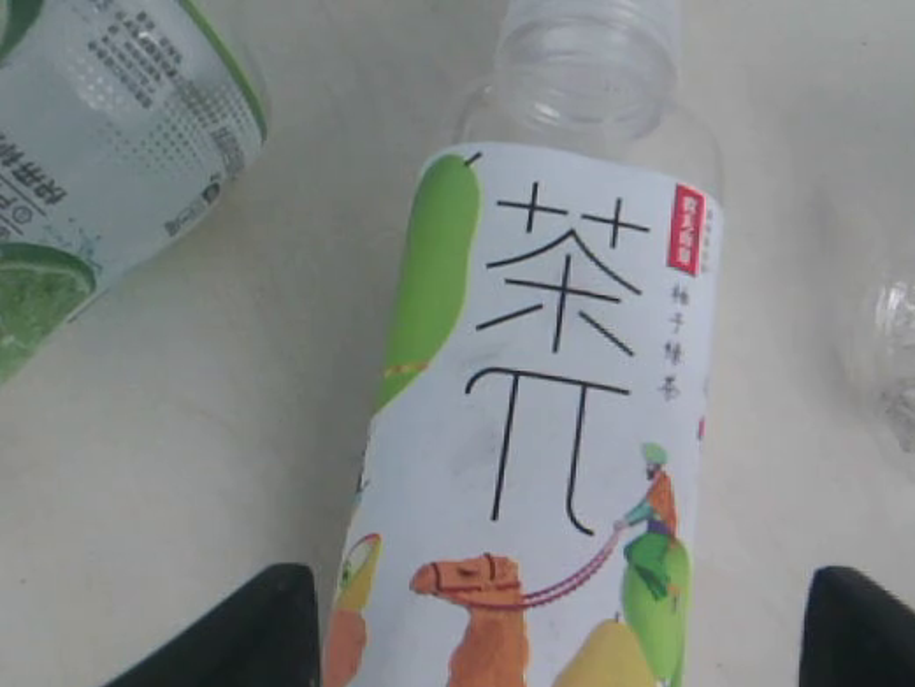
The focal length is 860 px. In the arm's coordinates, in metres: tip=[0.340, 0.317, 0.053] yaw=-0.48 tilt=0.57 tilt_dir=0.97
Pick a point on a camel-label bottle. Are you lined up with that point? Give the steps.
Camel-label bottle: at (547, 510)
Going straight down, the gripper lands at: (560, 624)
Offset right in the image ≈ -0.002 m
Offset up in the image ≈ 0.017 m
Image right, in the arm's axes = (cos(yaw), sin(yaw)) = (cos(-0.48), sin(-0.48)) = (0.887, -0.462)
Image up, in the arm's axes = (-sin(yaw), cos(yaw)) = (0.462, 0.887)
Move = offset right · image right + offset up · image up = -0.002 · (0.887, -0.462) + 0.017 · (0.462, 0.887) = (0.006, 0.016) m
Goal = tip + move = (0.340, 0.317) + (0.006, 0.016) = (0.346, 0.333) m
Distance to move = √(0.006² + 0.016²) = 0.017 m
Lined up (within 0.02 m)? 0.017 < 0.02, so yes
